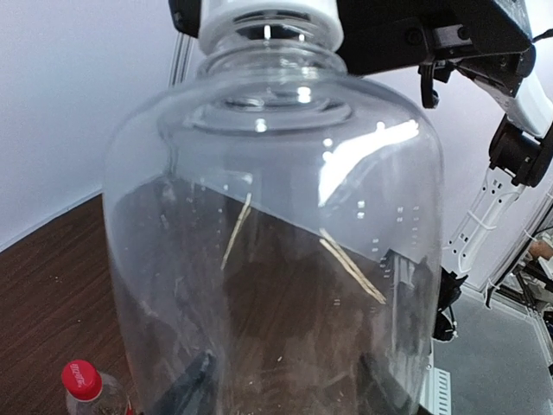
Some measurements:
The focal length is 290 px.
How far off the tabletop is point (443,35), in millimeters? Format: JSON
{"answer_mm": 409}
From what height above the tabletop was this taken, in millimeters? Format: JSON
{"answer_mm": 378}
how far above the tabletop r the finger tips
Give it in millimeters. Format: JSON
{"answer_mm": 287}
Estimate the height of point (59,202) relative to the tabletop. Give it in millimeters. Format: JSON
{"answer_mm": 15}
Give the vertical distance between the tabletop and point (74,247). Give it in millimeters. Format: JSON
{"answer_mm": 0}
